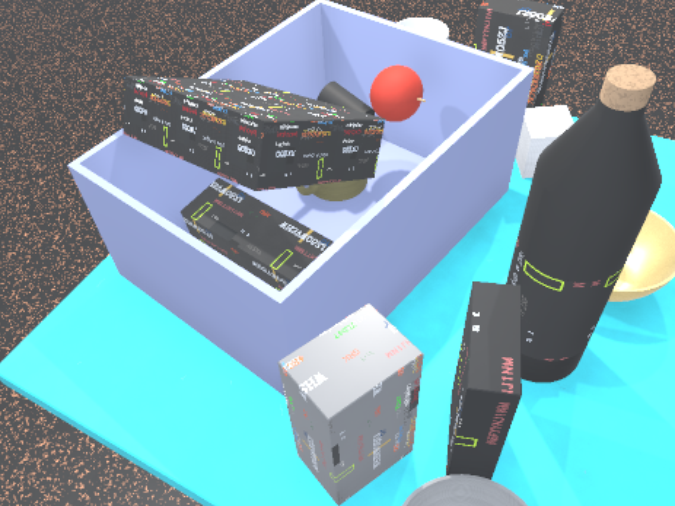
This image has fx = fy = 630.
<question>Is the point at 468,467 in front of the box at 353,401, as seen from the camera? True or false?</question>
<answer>false</answer>
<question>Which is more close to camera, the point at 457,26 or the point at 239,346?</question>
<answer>point at 239,346</answer>
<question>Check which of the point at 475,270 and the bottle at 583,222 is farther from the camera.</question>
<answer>point at 475,270</answer>
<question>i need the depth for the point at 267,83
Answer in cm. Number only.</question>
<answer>82.5</answer>
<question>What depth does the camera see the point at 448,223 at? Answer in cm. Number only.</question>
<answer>72.2</answer>
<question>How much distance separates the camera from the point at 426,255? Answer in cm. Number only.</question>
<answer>71.4</answer>
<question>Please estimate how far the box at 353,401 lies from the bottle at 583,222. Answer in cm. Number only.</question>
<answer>21.4</answer>
